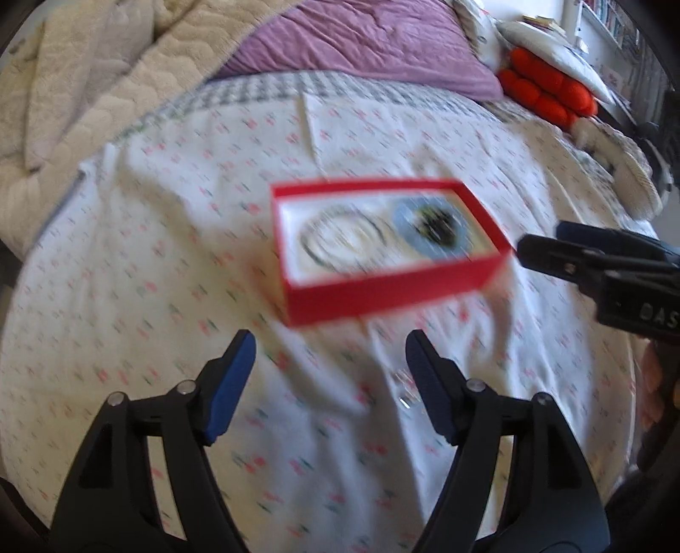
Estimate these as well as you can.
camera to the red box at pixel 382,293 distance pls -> 16.4 cm
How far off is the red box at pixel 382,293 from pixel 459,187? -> 14.4 cm
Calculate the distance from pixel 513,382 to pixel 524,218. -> 22.1 cm
